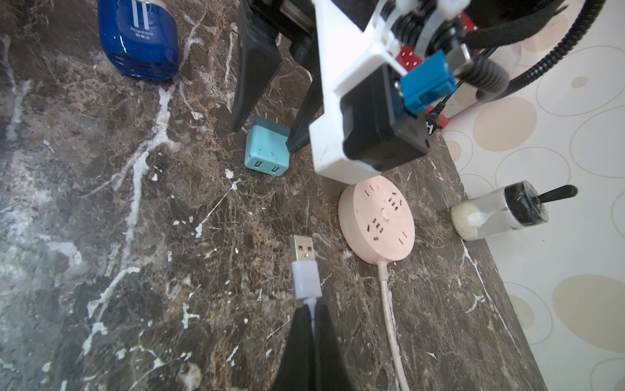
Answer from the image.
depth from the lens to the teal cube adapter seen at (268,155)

0.207 metres.

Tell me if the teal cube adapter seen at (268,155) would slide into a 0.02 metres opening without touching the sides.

No.

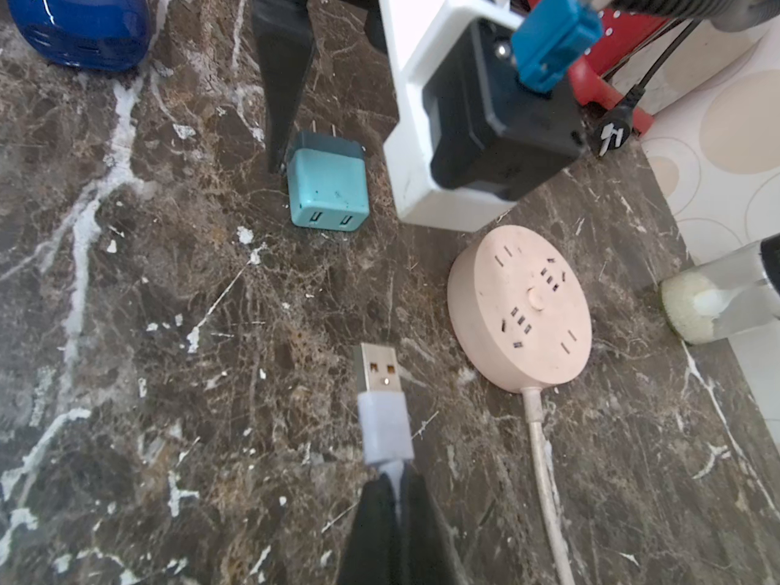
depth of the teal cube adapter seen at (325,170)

0.225 metres.

